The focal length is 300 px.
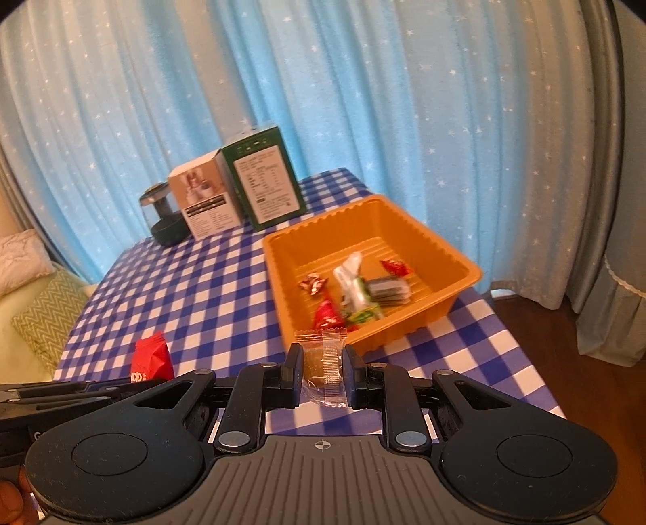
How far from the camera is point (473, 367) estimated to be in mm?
270

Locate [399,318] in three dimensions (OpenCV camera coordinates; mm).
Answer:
(72, 36, 272)

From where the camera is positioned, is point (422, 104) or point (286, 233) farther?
point (422, 104)

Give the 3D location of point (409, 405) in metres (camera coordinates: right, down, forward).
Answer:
(0.022, 0.032, 0.070)

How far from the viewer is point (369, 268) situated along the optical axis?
0.443 metres

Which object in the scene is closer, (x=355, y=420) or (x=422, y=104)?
(x=355, y=420)

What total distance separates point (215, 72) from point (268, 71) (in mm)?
165

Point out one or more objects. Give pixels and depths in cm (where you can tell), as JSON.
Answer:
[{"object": "clear-wrapped brown snack", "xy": [321, 360]}, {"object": "tray", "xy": [452, 258], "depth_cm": 31.6}]

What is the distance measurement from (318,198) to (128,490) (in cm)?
69.5

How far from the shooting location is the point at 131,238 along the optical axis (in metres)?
1.109

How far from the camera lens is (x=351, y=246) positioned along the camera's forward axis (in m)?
0.498

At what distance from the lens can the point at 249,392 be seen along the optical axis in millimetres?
78

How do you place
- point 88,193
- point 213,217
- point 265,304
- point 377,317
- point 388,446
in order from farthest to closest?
point 88,193 > point 213,217 > point 265,304 > point 377,317 > point 388,446

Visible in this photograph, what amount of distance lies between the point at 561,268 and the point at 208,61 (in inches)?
55.44

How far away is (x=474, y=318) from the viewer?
12.40 inches

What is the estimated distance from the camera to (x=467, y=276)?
0.283 metres

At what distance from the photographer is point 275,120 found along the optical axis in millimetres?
831

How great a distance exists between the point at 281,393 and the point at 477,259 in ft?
3.606
